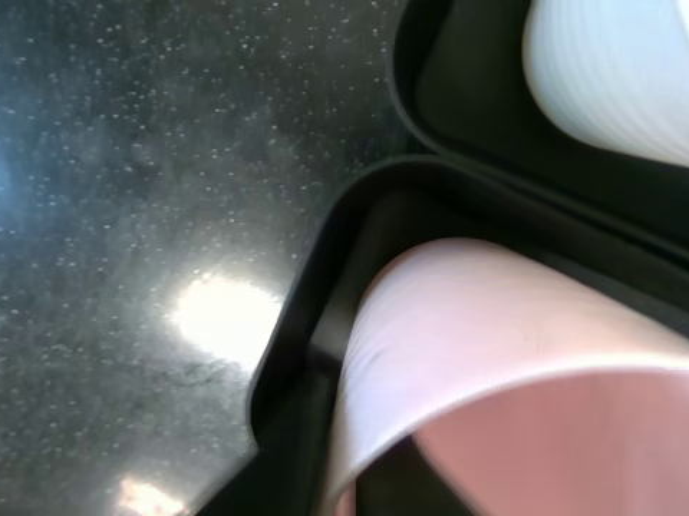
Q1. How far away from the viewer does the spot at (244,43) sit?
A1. 13.9 centimeters

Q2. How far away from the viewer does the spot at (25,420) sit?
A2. 15.9 centimeters

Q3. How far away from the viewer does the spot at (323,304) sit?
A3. 14.6 centimeters

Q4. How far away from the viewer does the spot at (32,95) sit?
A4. 14.2 centimeters

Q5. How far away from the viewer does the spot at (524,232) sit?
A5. 13.7 centimeters

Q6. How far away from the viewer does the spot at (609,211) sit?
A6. 13.8 centimeters

